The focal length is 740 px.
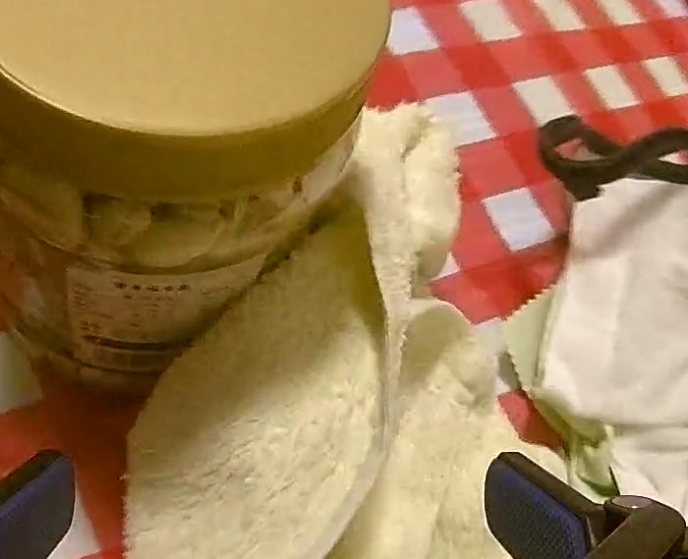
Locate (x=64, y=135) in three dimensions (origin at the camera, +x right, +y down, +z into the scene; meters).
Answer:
(-0.047, -0.025, 0.118)

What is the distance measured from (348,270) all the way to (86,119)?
3.09 inches

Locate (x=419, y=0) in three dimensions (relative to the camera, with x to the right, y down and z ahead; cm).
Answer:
(3.9, -13.9, 34.9)

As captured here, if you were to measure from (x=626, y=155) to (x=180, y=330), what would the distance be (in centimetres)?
15.8

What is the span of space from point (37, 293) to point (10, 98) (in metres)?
0.068

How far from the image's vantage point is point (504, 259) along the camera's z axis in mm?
285

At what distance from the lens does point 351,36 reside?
131mm

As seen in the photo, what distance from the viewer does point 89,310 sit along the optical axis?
0.169 m

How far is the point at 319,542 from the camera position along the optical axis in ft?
0.476

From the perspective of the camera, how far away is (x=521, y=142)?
0.322 meters

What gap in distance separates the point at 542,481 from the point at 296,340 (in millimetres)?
68

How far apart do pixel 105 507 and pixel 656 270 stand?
7.53 inches

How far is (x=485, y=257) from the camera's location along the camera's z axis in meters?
0.282

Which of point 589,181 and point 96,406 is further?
point 589,181

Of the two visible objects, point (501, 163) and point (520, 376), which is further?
point (501, 163)

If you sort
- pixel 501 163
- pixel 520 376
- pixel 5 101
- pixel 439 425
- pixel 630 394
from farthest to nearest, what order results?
pixel 501 163
pixel 520 376
pixel 630 394
pixel 439 425
pixel 5 101

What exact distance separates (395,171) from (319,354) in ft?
0.159

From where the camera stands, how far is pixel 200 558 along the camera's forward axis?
0.464 feet

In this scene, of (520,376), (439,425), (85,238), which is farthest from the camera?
(520,376)

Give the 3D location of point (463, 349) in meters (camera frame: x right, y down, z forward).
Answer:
(0.035, 0.020, 0.212)

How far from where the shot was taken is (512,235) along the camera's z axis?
29.3 centimetres

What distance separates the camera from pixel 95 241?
0.465ft

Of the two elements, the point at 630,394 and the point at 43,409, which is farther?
the point at 630,394
